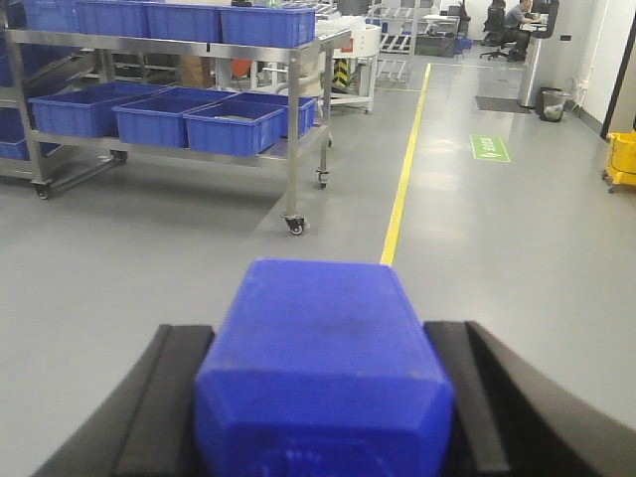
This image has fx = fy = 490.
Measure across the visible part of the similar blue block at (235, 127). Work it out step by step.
True span ≈ 46.6 cm
Endpoints: (187, 123), (280, 132)
Span in the image = √((280 − 187)² + (132 − 123)²) = 93 px
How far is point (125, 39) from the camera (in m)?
2.200
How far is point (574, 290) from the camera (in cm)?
205.0
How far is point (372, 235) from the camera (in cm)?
242.0
